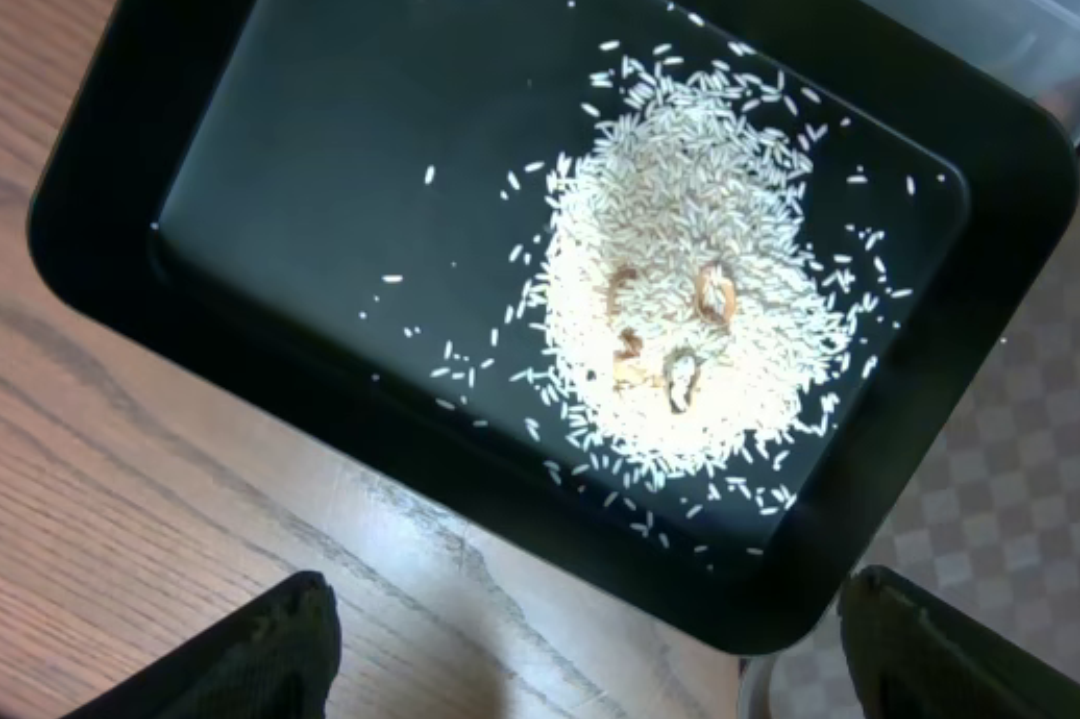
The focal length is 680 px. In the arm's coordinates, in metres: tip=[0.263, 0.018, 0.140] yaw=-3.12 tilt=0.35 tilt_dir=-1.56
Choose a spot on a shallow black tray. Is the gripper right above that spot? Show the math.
Shallow black tray: pixel (215, 242)
Where the gripper would land: (579, 416)
Error right in the image ≈ -0.131 m
Error up in the image ≈ 0.061 m
Image right, in the arm's axes = (cos(yaw), sin(yaw)) = (cos(-3.12), sin(-3.12)) = (-1.000, -0.022)
Image up, in the arm's axes = (-sin(yaw), cos(yaw)) = (0.022, -1.000)
Move = error right × image right + error up × image up = -0.131 × (-1.000, -0.022) + 0.061 × (0.022, -1.000) = (0.132, -0.058) m
Goal = tip + move = (0.263, 0.018) + (0.132, -0.058) = (0.395, -0.040) m
Distance to move = √(0.132² + (-0.058)²) = 0.144 m
Lined up (within 0.02 m)? 0.144 ≥ 0.02, so no
